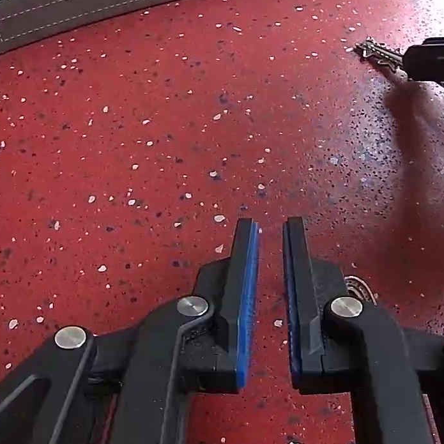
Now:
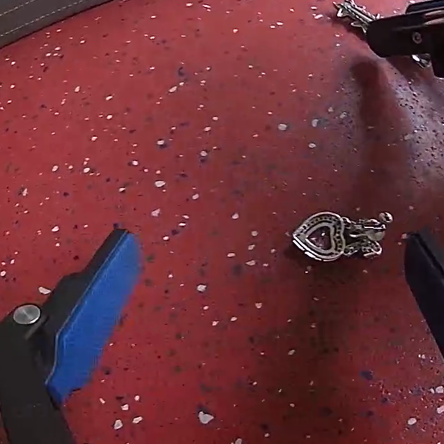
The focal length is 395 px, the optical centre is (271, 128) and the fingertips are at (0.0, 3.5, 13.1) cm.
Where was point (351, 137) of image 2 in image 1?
[396, 171]
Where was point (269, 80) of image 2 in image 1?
[314, 112]
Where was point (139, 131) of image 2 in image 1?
[187, 161]
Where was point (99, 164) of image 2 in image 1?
[146, 196]
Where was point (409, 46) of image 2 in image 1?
out of view
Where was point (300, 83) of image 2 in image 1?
[344, 116]
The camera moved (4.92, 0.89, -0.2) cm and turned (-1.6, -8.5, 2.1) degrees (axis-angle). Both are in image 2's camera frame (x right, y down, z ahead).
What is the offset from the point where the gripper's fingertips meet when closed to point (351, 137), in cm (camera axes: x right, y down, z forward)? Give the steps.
Same point in image 1: (396, 171)
Lens distortion: small
Without the rotation = (396, 171) rotated by (1.6, 8.5, -2.1) degrees = (465, 156)
Shift in x = 465 − 351 = 114 px
Pixels from centre = 465 − 271 = 194 px
Depth = (focal length × move right − pixels from centre × move ahead) / shift = (395 × 4.92 − 194 × (-0.2)) / 114 = (1943.4 − (-38.8)) / 114 = 1982.2 / 114 = 17.4 cm
Right of the camera = (x − centre x) × depth / focal length = (351 − 271) × 17.4 / 395 = 3.5 cm
Down from the camera = (y − centre y) × depth / focal length = (137 − 128) × 17.4 / 395 = 0.4 cm
From the fingertips = (right, down, depth) − fingertips = (3.5, 0.4, 17.4) − (0.0, 3.5, 13.1) = (3.5, -3.1, 4.3) cm
Between the fingers? no
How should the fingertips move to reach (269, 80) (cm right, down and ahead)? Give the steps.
Same point in image 1: (314, 112)
Lens distortion: small
Without the rotation = (314, 112) rotated by (1.6, 8.5, -2.1) degrees = (374, 98)
Shift in x = 374 − 269 = 105 px
Pixels from centre = 374 − 271 = 103 px
Depth = (focal length × move right − pixels from centre × move ahead) / shift = (395 × 4.92 − 103 × (-0.2)) / 105 = (1943.4 − (-20.6)) / 105 = 1964 / 105 = 18.7 cm
Right of the camera = (x − centre x) × depth / focal length = (269 − 271) × 18.7 / 395 = -0.1 cm
Down from the camera = (y − centre y) × depth / focal length = (80 − 128) × 18.7 / 395 = -2.3 cm
From the fingertips = (right, down, depth) − fingertips = (-0.1, -2.3, 18.7) − (0.0, 3.5, 13.1) = (-0.1, -5.8, 5.6) cm
Between the fingers? no
